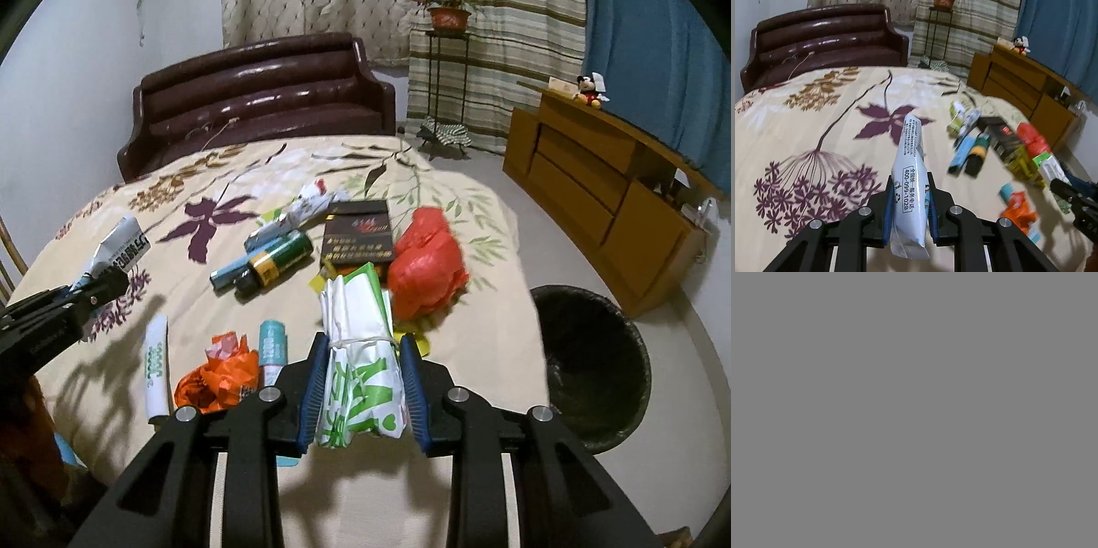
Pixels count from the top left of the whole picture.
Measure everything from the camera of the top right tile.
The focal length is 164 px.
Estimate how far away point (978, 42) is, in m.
1.785
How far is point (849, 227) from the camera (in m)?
0.064
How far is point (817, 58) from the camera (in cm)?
135.2
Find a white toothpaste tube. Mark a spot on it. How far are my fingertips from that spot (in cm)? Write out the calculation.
Where the fingertips would meet: at (909, 182), depth: about 13.1 cm
White toothpaste tube: at (909, 173), depth: about 10.8 cm
Forward = object depth - fingertip depth = 10.8 - 13.1 = -2.3 cm
Right of the fingertips: about 0.0 cm
Down from the fingertips: about -1.2 cm
Distance = sqrt(forward^2 + right^2 + down^2) = sqrt((-2.3)^2 + 0.0^2 + (-1.2)^2) = 2.6 cm
